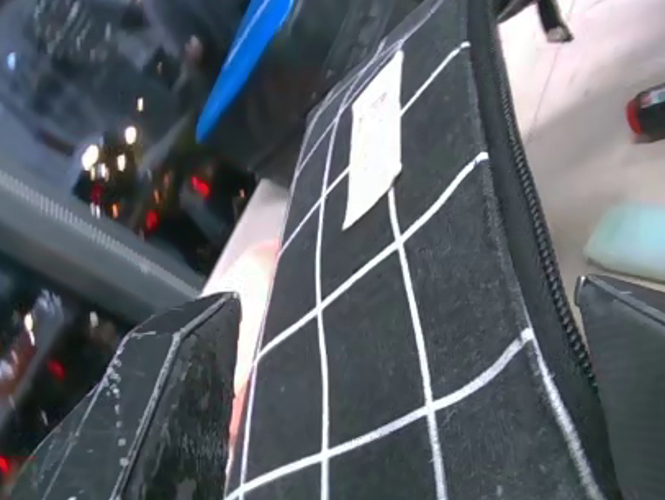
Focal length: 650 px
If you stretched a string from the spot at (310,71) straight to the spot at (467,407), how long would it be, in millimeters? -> Roughly 361 millimeters.
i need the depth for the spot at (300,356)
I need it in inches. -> Roughly 7 inches.
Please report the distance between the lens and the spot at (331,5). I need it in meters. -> Roughly 0.44 meters.
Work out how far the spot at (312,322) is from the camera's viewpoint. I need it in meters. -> Roughly 0.19 meters.
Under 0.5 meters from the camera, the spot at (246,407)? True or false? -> True.
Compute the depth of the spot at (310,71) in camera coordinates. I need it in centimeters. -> Roughly 44 centimeters.
